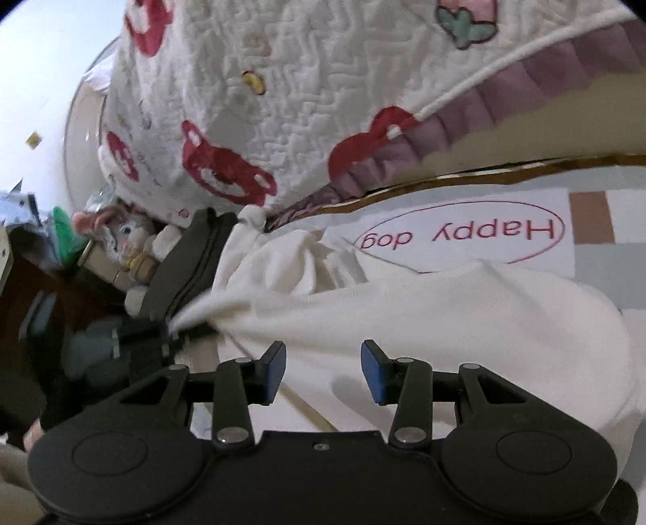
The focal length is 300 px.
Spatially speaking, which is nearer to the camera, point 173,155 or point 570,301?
point 570,301

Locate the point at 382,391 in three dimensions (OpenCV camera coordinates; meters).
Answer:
(0.021, 0.039, 0.098)

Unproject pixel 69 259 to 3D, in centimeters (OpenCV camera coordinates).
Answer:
(-89.5, -7.0, 79.9)

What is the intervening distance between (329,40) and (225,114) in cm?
22.5

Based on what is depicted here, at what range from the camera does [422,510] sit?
0.125 ft

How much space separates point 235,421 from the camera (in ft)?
0.201

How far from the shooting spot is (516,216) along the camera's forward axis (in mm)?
258

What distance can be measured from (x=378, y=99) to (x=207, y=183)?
0.466m

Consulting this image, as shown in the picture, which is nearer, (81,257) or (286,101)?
(286,101)

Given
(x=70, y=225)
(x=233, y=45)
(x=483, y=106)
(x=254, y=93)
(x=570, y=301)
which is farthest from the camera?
(x=70, y=225)

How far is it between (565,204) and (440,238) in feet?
0.484

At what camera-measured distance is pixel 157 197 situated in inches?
32.31

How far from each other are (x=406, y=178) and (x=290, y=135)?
18.0cm

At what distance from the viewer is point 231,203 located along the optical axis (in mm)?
673

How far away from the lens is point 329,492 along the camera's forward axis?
0.044 meters

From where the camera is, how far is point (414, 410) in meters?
0.067

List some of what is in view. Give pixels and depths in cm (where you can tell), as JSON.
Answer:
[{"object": "bed sheet", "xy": [594, 258]}, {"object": "white knit garment", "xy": [464, 323]}, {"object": "white quilt", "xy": [303, 89], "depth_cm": 32.5}, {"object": "stuffed toy", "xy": [129, 234], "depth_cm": 83.8}]

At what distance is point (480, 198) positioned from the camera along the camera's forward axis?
0.303 meters
